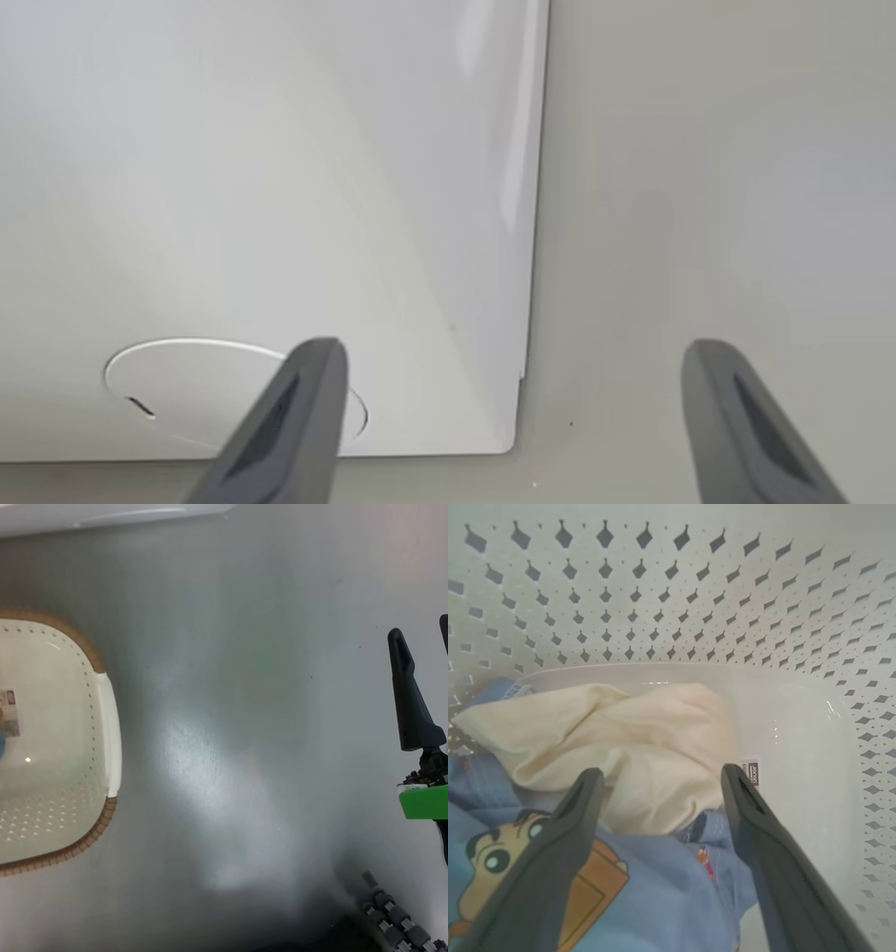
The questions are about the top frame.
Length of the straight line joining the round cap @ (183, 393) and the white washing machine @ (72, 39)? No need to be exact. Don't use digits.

eighteen centimetres

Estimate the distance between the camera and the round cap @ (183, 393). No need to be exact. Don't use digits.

thirty-four centimetres

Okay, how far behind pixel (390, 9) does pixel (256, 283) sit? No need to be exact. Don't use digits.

five centimetres

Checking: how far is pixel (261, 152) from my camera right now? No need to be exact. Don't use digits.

twenty-two centimetres

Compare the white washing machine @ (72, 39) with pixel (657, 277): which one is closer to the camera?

the white washing machine @ (72, 39)

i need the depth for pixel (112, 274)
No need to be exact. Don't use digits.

twenty-seven centimetres

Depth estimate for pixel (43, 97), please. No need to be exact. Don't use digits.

twenty-one centimetres

